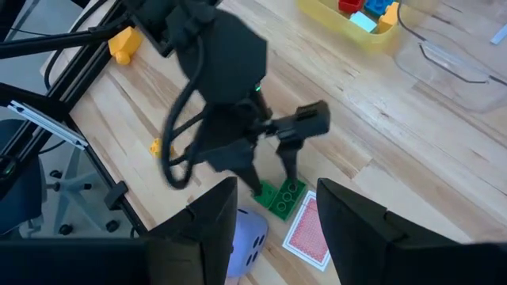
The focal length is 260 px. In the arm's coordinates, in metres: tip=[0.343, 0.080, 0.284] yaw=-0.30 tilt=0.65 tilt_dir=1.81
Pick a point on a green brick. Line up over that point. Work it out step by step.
Green brick: pixel (279, 196)
Going straight down, the gripper lands at: (333, 191)
Offset right in the image ≈ -0.078 m
Offset up in the image ≈ -0.008 m
Image right, in the arm's axes = (cos(yaw), sin(yaw)) = (cos(-0.30), sin(-0.30)) = (0.955, -0.296)
Image up, in the arm's axes = (-sin(yaw), cos(yaw)) = (0.296, 0.955)
Move = offset right × image right + offset up × image up = -0.078 × (0.955, -0.296) + (-0.008) × (0.296, 0.955) = (-0.077, 0.015) m
Target = tip + move = (0.343, 0.080) + (-0.077, 0.015) = (0.266, 0.095) m
Distance to move = √((-0.077)² + 0.015²) = 0.078 m
Lined up before moving (within 0.02 m)? 0.078 ≥ 0.02, so no
